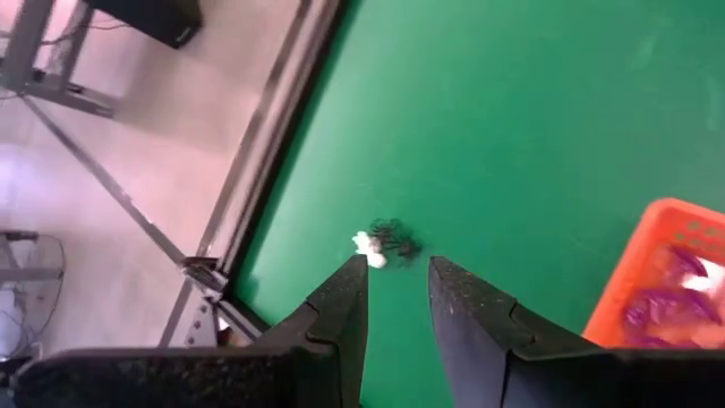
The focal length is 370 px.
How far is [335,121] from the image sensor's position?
37.1 cm

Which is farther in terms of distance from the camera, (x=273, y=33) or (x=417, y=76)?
(x=273, y=33)

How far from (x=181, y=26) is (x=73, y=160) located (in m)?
1.504

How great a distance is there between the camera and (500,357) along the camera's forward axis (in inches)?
2.43

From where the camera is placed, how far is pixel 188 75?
2.025 m

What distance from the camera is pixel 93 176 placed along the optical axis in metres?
2.473

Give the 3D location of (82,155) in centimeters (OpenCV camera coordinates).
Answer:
(-203.3, -36.9, 260.3)

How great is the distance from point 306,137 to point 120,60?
2766mm

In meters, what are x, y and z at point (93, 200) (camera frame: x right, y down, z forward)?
(-1.823, -0.049, 2.432)

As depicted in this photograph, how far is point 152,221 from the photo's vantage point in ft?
6.706

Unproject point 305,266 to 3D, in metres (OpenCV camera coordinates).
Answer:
(-0.060, 0.059, 0.367)

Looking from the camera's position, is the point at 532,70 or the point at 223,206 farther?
the point at 223,206

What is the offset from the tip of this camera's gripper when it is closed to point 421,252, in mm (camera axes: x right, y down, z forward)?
(37, 18, 197)

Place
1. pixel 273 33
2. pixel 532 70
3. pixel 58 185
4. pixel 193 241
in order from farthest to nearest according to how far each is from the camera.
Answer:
pixel 58 185
pixel 193 241
pixel 273 33
pixel 532 70

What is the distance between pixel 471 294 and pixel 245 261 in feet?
1.214

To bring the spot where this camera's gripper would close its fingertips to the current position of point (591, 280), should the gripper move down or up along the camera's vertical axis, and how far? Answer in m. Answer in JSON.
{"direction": "down", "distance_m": 0.029}

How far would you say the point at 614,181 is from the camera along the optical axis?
243mm

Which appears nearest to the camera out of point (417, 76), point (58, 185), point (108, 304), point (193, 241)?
point (417, 76)

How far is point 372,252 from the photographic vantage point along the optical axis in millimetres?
320

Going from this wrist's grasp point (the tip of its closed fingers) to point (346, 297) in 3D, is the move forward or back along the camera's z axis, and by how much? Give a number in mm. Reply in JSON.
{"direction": "back", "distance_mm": 33}

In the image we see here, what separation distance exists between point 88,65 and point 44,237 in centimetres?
134.4

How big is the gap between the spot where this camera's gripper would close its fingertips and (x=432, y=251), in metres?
0.198

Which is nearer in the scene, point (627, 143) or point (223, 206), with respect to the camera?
point (627, 143)

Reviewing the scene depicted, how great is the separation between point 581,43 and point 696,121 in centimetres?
9.0

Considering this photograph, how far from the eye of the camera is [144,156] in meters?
2.169

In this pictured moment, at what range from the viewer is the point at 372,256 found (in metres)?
0.320

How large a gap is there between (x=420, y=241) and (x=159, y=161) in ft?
7.124
